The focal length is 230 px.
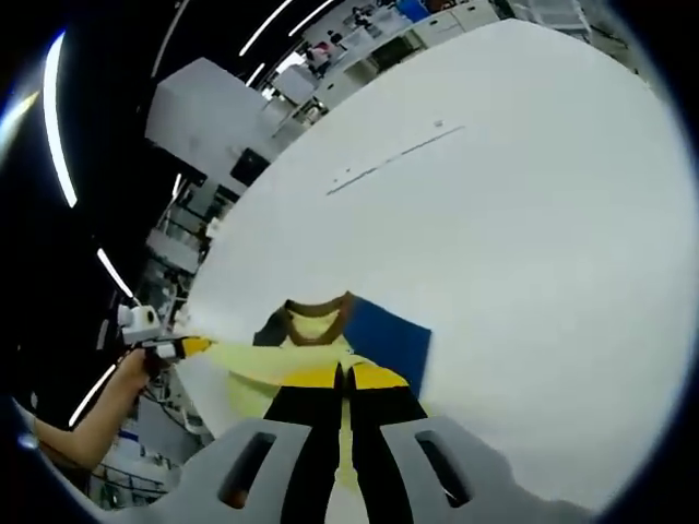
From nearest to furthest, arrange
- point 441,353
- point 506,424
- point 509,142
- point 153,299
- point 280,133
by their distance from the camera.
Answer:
point 506,424, point 441,353, point 509,142, point 280,133, point 153,299

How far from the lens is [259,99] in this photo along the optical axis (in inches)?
100.51

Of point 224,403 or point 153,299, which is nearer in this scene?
point 224,403

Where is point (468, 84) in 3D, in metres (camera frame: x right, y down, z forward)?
(0.233, -0.338, 0.293)

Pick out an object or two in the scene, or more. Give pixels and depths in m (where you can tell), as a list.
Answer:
- garment (310, 355)
- blue sleeve (388, 336): 0.212 m
- collar (317, 310): 0.308 m

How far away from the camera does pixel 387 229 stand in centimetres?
29.1

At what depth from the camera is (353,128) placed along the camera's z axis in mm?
549

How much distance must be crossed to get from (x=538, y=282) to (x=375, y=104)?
24.07 inches

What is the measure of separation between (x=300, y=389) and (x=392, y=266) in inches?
7.57

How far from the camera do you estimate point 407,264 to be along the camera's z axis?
0.243m

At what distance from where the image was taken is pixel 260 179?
113.1 centimetres

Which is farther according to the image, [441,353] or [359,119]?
[359,119]

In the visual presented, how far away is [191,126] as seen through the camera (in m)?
2.111

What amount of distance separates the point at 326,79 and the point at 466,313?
251.4 centimetres

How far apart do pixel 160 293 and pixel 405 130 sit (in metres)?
7.462

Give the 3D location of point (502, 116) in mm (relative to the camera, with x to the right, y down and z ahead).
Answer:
(220, -204, 216)

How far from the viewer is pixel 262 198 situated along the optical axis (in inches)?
34.63

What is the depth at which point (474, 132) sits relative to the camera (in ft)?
0.804
